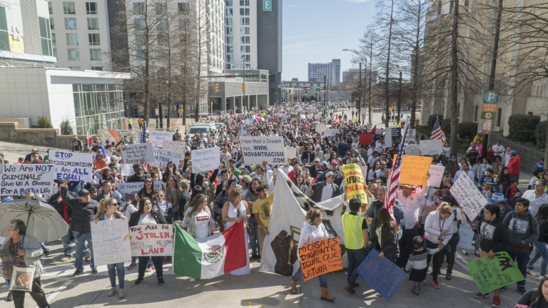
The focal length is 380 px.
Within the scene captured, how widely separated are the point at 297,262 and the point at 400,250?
6.31 ft

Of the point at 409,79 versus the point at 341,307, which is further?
the point at 409,79

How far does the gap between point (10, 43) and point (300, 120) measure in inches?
1135

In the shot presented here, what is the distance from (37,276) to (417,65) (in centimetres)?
2579

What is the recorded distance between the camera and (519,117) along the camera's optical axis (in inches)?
831

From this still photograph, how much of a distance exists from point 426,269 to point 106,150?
13.3m

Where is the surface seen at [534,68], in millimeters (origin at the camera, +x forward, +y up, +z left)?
(12797, 2880, -8735)

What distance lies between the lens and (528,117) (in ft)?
68.2

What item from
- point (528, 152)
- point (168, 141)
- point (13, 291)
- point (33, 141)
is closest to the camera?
point (13, 291)

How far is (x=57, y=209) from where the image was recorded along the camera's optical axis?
8.39m

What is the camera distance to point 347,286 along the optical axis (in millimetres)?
6531

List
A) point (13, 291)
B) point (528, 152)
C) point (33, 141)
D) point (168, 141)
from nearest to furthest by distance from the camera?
point (13, 291) → point (168, 141) → point (528, 152) → point (33, 141)

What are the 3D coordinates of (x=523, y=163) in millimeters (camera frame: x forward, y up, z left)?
(18750, -473, -12239)

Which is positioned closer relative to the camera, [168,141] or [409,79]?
[168,141]

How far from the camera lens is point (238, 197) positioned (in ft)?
23.4

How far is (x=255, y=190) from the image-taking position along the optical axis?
324 inches

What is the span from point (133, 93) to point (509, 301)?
53.6 meters

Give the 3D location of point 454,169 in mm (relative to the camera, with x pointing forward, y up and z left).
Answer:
(12203, -490, -5755)

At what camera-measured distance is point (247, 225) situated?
7328 mm

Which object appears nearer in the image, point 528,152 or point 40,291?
point 40,291

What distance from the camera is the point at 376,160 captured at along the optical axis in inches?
526

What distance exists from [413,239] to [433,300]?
100cm

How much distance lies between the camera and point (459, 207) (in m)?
7.14
